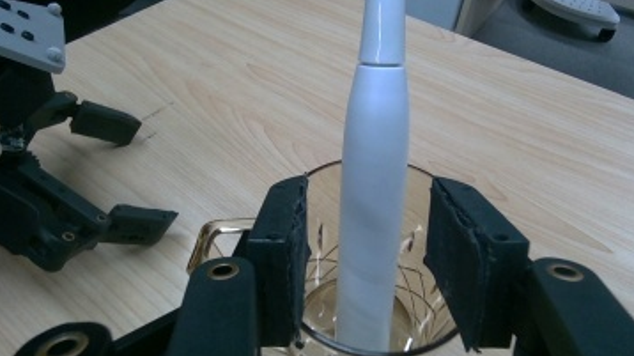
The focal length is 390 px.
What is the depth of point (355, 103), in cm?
12.5
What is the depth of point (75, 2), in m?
1.242
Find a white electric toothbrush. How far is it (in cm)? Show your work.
Location: (376, 124)
Opposite edges: (342, 157), (406, 162)
Apparent span = √((406 - 342)² + (162 - 157)²) = 64 px
True span ≈ 2.2 cm
Distance = focal length · true span / apparent span = 390 · 2.2 / 64 = 13.4 cm
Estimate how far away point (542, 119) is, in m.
0.332
